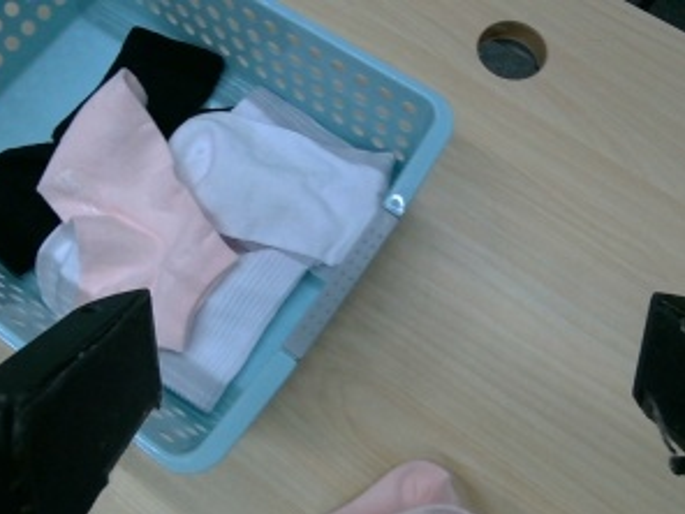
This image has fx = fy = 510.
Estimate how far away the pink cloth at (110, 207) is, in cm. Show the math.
Actual size ≈ 13.9 cm
Opposite edges: (67, 130), (185, 339)
Size in pixels = √((185 − 67)² + (339 − 130)²) = 240 px
Depth = focal length × actual size / size in pixels = 510 × 13.9 / 240 = 29.5 cm
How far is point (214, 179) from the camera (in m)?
0.292
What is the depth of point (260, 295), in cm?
29.1
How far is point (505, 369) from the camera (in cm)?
29.7
